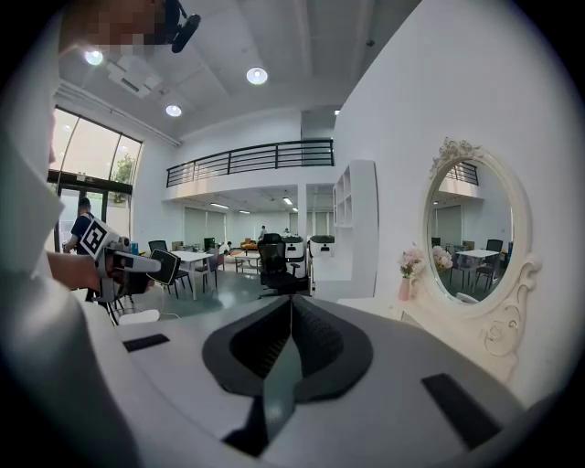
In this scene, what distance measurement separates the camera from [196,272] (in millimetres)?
2328

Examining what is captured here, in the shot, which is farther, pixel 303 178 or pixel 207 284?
pixel 303 178

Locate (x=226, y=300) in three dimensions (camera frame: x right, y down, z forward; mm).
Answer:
(-1166, 1220, 2139)

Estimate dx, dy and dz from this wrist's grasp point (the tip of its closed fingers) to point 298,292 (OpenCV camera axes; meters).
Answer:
(0.098, 1.104, 2.367)

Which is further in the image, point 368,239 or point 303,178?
point 303,178

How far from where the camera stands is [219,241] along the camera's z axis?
5.65 meters

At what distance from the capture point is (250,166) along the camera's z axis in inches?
144.38

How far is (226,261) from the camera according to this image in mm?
4284

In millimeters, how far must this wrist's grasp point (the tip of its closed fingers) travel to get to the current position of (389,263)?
1148

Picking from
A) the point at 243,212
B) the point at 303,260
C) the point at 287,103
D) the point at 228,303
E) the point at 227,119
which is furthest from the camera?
the point at 243,212

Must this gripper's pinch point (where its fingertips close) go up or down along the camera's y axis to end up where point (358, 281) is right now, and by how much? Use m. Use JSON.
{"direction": "down", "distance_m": 0.435}

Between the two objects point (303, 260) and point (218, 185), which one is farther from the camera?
point (218, 185)

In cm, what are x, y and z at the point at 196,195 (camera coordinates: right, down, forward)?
(-309.8, -110.8, 385.8)

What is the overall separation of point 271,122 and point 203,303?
486.3 centimetres

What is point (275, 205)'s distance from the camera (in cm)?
532.9

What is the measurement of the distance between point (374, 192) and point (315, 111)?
155.21 inches

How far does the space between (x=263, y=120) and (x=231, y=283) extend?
4.71m

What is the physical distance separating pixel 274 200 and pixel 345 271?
3900 millimetres

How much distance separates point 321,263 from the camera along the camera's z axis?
184.0 centimetres

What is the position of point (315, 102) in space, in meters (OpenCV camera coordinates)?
(0.633, -3.616, 3.136)

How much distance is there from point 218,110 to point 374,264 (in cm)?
562.6

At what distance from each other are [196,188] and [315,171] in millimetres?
3691

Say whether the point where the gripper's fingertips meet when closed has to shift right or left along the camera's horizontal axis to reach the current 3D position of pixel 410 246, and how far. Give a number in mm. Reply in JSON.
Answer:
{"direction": "right", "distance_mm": 718}

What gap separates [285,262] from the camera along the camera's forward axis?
2443 mm

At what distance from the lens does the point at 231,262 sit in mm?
4271

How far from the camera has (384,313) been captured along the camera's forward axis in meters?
0.65

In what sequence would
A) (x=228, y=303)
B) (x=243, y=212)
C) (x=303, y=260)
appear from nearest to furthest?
(x=228, y=303) → (x=303, y=260) → (x=243, y=212)
